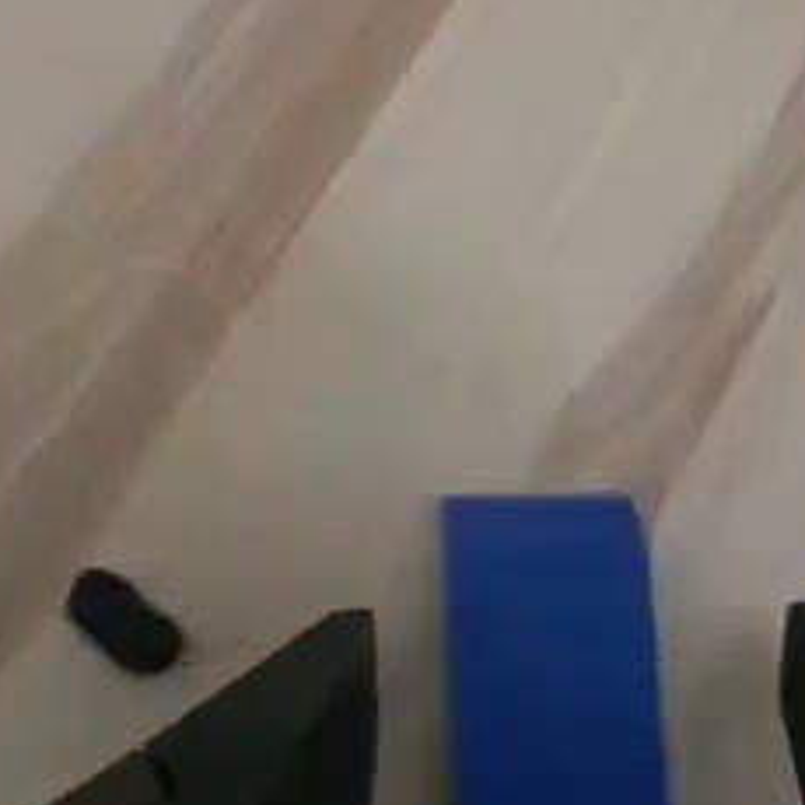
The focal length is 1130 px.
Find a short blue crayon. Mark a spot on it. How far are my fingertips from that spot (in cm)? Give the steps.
Where the fingertips would meet: pixel (577, 649), depth ≈ 10.9 cm
Short blue crayon: pixel (561, 764), depth ≈ 9.9 cm
Ahead = object depth − fingertip depth = 9.9 − 10.9 = -1.0 cm
Right of the fingertips ≈ -0.2 cm
Down from the fingertips ≈ 0.8 cm
Total distance = √(ahead² + right² + down²) = √((-1.0)² + (-0.2)² + 0.8²) = 1.3 cm
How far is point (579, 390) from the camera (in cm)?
11.7
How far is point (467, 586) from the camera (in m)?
0.102
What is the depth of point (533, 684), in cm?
10.0
